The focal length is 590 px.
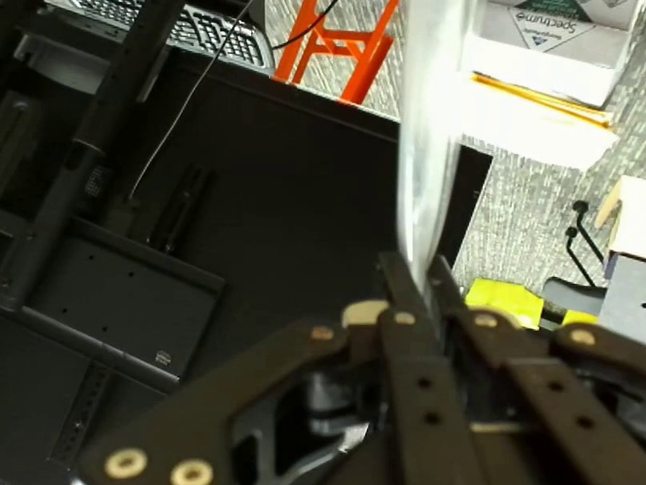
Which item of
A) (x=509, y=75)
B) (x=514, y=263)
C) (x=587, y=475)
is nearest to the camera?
(x=587, y=475)

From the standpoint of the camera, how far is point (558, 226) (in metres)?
3.559

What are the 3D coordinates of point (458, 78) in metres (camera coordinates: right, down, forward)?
(0.034, -0.041, 0.149)

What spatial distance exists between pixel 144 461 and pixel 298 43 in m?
2.204

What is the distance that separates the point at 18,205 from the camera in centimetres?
99.7

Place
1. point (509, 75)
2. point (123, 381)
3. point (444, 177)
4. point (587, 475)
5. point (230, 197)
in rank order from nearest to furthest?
point (587, 475) < point (444, 177) < point (123, 381) < point (230, 197) < point (509, 75)

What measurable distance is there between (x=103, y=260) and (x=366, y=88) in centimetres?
151.3

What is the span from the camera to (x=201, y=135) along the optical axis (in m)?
1.026

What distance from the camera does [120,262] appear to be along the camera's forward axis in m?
0.938

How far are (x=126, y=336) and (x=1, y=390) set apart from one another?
0.225m

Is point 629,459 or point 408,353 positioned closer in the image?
point 629,459

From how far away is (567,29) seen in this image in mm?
1185

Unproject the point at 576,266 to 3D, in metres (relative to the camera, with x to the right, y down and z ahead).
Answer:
(1.726, 0.166, 4.059)

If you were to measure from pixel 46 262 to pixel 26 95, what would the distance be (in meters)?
0.333

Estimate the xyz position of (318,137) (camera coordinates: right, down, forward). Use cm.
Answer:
(-0.7, -18.0, 100.8)

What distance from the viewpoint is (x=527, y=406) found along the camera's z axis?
0.096 meters

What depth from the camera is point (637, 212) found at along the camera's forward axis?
137.5 centimetres

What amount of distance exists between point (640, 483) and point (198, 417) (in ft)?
0.206

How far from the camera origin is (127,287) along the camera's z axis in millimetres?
927

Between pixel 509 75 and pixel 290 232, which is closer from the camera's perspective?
pixel 290 232

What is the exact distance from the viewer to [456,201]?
97.6 cm

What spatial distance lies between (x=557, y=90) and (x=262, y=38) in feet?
2.132
